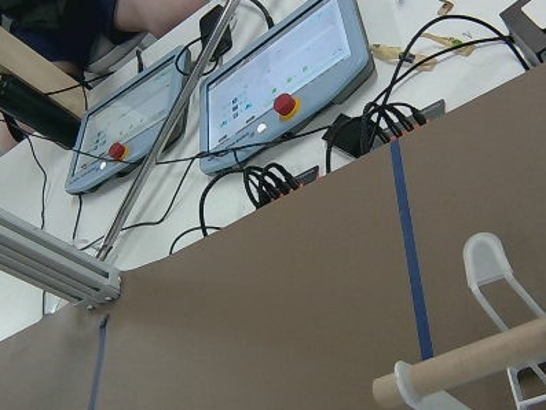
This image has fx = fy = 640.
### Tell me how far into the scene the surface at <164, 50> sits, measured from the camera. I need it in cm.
Looks like 130.3 centimetres.

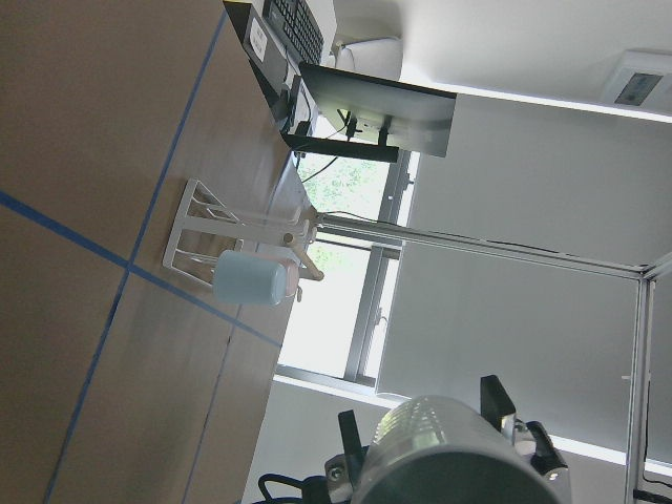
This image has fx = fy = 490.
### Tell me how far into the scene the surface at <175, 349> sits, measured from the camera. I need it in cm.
Looks like 75.6 centimetres.

